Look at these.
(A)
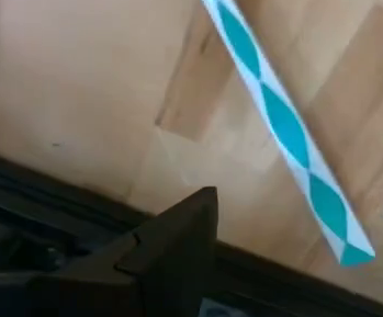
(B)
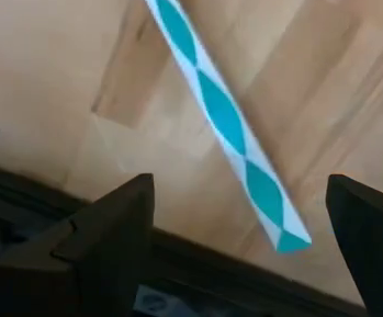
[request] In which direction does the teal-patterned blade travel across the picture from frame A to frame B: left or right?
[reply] Left.
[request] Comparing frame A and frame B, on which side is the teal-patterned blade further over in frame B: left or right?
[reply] Left.
